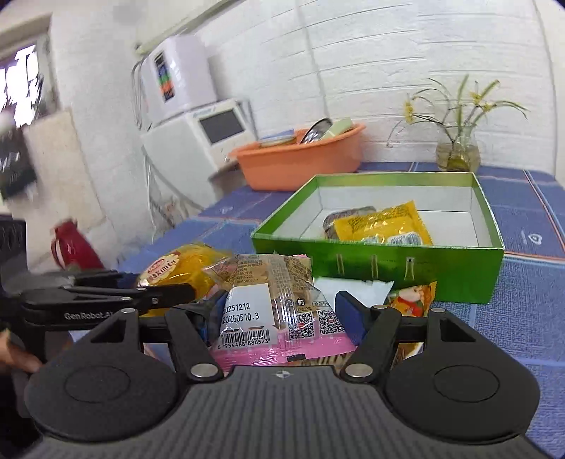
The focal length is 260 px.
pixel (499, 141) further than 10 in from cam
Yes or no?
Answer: Yes.
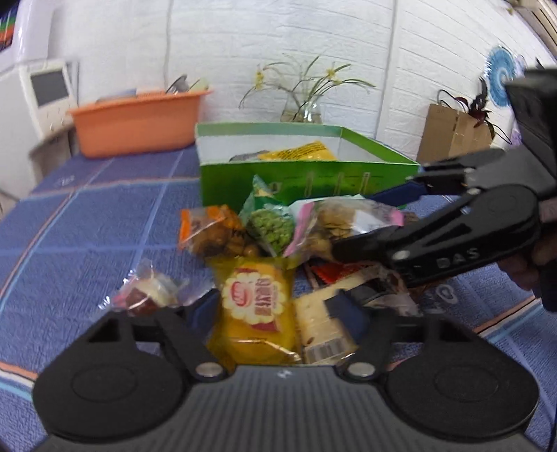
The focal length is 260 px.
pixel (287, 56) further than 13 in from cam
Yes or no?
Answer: Yes.
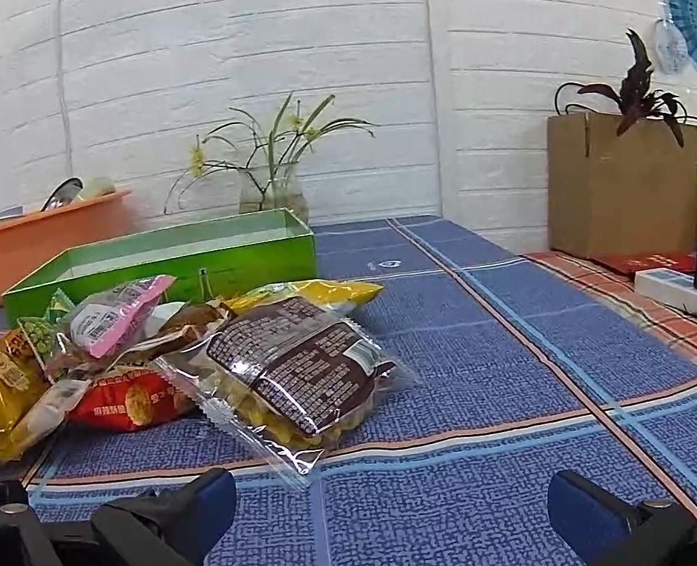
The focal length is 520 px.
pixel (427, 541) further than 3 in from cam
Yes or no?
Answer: Yes.
